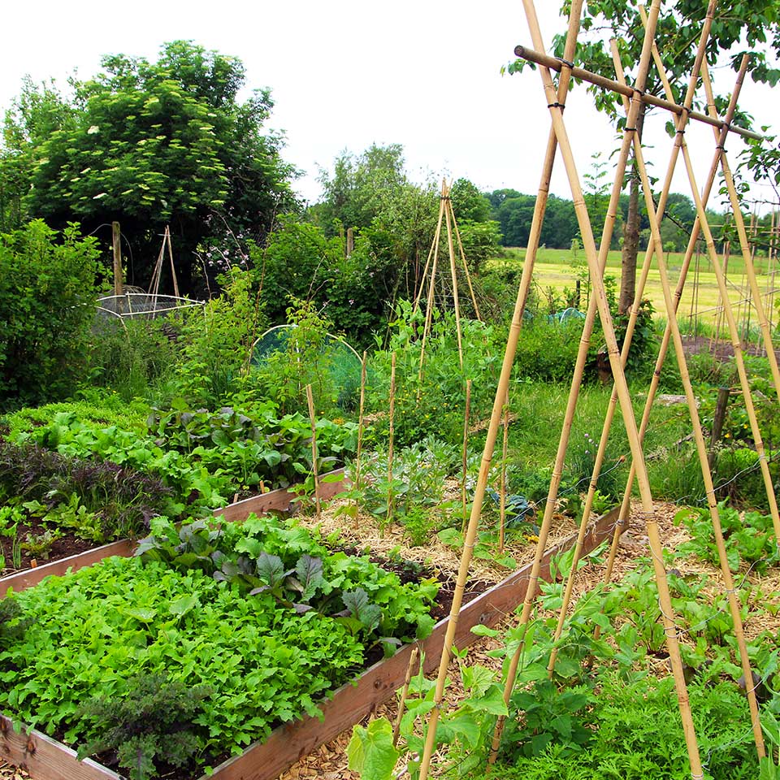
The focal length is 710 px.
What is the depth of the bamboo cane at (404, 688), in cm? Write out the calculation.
Edge pixels: (417, 646), (393, 743)
Physical size ≈ 27.9 cm
Size in pixels = √((417 − 393)² + (743 − 646)²) = 100 px
Depth = focal length × physical size ÷ size in pixels = 710 × 27.9 ÷ 100 = 198.1 cm
